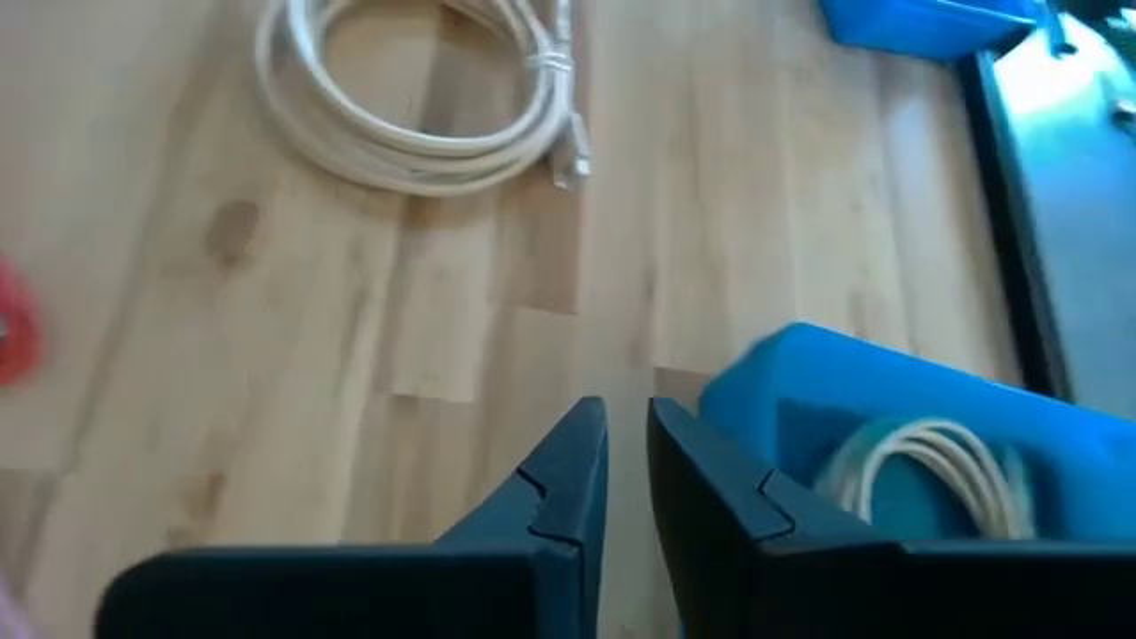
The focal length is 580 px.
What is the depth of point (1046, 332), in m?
0.386
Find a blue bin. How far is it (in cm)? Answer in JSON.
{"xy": [936, 29], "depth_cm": 42.5}
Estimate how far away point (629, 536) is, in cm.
26.0
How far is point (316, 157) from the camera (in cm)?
25.7
